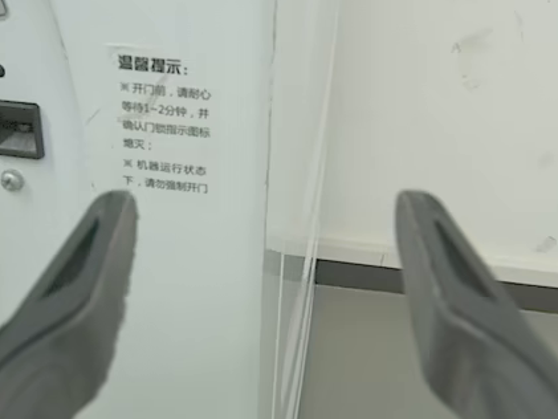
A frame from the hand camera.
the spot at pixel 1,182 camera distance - 0.252 m.
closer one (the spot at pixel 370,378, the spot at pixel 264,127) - The spot at pixel 264,127.
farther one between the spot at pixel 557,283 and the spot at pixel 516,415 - The spot at pixel 557,283.
